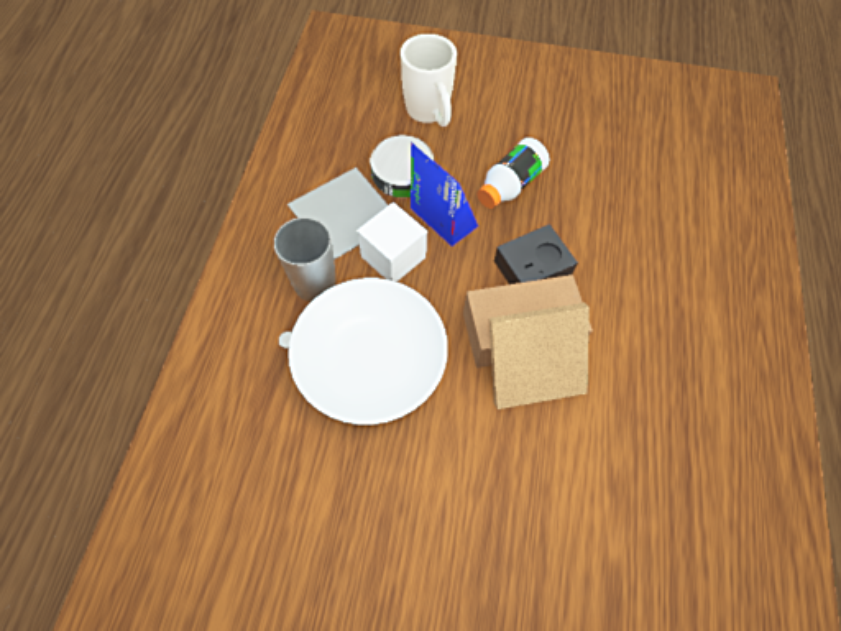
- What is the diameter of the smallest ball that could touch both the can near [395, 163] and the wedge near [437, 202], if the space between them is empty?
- 0.8 centimeters
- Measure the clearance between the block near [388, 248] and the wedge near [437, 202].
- 3.7 centimeters
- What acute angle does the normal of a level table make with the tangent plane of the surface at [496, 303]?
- 90°
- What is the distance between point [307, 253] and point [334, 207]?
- 9.6 centimeters
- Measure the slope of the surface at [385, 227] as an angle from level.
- 0°
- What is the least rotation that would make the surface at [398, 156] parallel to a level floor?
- 0°
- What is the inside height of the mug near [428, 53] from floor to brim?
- 9.3 centimeters
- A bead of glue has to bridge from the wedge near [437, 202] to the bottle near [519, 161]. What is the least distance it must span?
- 2.5 centimeters
